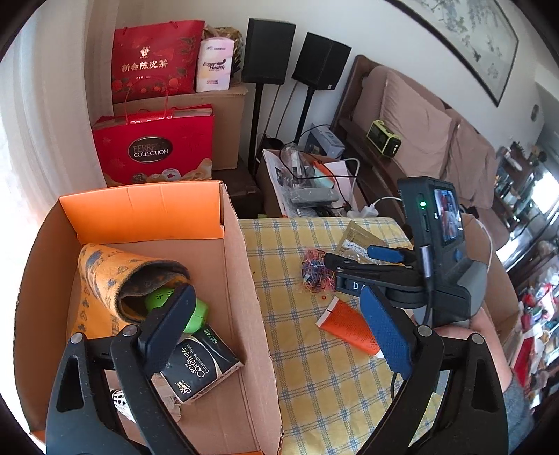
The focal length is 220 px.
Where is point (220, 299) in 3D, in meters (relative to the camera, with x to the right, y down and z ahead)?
(-0.067, 0.087, 0.237)

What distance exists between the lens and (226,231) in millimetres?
259

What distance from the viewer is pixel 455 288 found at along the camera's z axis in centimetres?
10.7

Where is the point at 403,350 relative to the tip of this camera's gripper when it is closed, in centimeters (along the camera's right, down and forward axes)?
(4.9, 1.4, -6.8)

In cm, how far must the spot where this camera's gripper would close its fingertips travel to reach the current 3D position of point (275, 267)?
16.0

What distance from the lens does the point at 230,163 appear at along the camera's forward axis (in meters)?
0.678

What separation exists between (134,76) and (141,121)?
5.36 inches

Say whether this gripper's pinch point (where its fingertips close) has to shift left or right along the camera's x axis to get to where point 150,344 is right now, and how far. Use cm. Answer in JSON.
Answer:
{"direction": "left", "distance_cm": 4.9}

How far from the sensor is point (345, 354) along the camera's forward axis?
0.223 m

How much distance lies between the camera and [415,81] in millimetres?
769

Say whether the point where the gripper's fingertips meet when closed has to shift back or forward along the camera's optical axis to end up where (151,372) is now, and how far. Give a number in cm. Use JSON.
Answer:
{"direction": "back", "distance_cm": 7.3}

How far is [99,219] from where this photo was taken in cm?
21.1

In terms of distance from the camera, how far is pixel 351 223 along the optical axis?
376mm

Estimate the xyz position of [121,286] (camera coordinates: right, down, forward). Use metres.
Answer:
(-0.136, 0.053, 0.147)

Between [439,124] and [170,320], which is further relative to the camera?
[439,124]

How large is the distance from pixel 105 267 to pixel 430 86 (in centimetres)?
158.6

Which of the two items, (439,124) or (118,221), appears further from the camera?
(439,124)

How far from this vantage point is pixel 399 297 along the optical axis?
5.56 inches

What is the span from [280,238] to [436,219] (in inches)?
8.91

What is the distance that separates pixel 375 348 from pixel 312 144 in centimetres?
98.3

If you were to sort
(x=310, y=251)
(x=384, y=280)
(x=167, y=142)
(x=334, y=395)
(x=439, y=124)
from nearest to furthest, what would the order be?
(x=384, y=280), (x=334, y=395), (x=310, y=251), (x=167, y=142), (x=439, y=124)

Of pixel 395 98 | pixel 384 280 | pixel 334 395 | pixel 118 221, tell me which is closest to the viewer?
pixel 384 280

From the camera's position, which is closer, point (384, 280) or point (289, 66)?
point (384, 280)

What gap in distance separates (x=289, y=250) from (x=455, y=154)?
1367 millimetres

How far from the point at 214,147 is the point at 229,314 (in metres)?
0.525

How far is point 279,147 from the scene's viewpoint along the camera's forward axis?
91.3cm

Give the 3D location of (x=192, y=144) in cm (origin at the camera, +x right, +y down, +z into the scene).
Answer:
(-21.0, -19.9, 47.6)
